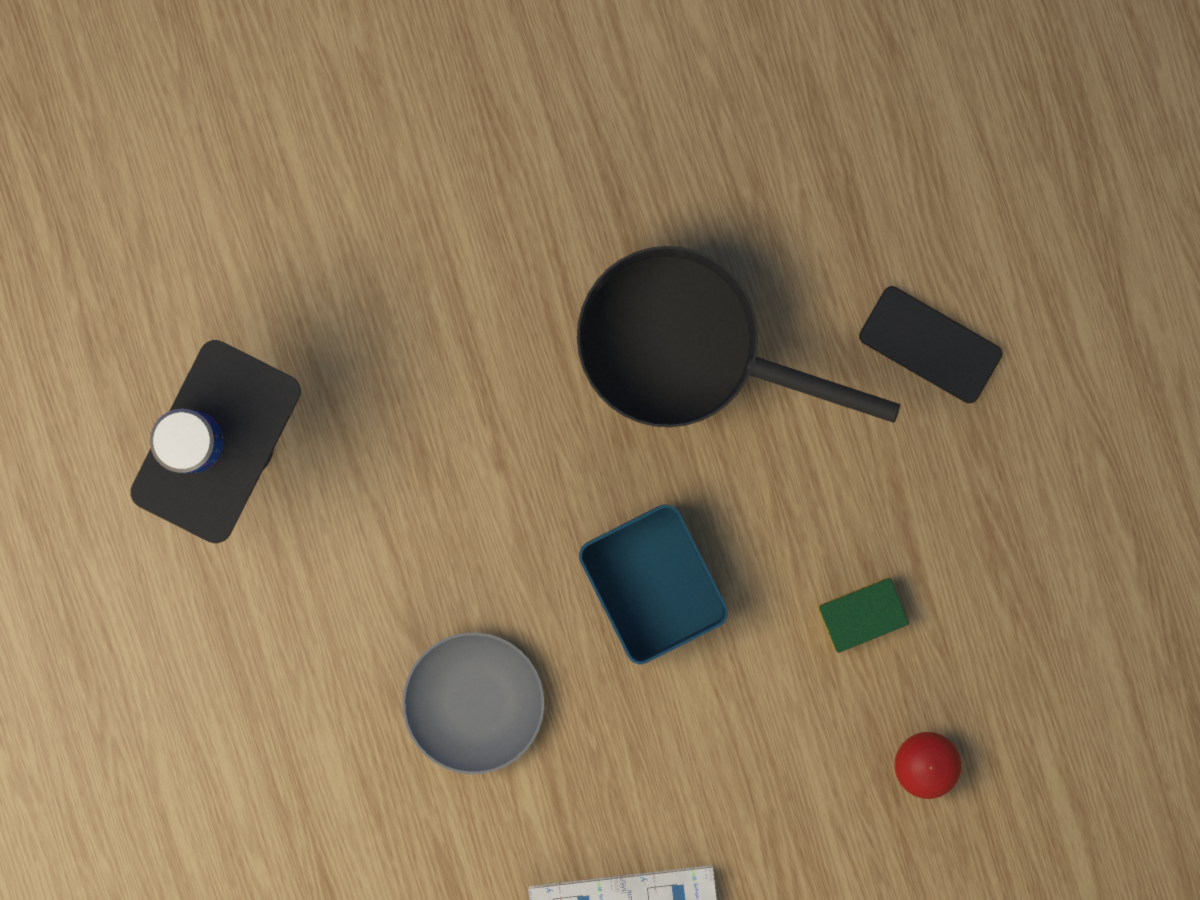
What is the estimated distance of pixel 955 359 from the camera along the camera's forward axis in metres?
4.82

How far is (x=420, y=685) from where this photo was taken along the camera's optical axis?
480.7cm

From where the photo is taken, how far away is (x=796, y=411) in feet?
15.84

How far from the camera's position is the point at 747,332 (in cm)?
482.5

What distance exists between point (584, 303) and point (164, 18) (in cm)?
58.7

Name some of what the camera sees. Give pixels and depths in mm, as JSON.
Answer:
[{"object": "phone", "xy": [930, 344], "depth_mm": 4821}, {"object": "bowl", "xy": [473, 703], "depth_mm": 4822}]

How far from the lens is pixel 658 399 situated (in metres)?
4.83

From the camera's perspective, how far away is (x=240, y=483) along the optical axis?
454.0cm

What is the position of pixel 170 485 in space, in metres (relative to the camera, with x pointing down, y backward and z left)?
(0.038, -4.540, 0.455)

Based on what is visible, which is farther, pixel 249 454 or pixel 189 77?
pixel 189 77

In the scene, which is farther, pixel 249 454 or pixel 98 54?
pixel 98 54

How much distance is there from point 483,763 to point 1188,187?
1.02 meters

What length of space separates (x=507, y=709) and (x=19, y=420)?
25.15 inches

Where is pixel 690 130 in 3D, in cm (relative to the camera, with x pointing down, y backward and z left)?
(-36.0, -483.1, -10.2)

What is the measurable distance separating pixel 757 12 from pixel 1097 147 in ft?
1.35

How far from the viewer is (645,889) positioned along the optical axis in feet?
15.73

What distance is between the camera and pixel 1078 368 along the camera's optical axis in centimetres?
482.9
